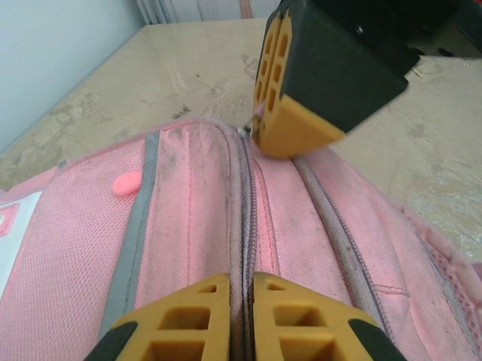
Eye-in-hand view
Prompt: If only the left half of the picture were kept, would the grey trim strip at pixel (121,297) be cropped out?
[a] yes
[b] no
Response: b

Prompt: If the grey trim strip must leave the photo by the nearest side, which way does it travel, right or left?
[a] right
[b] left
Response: b

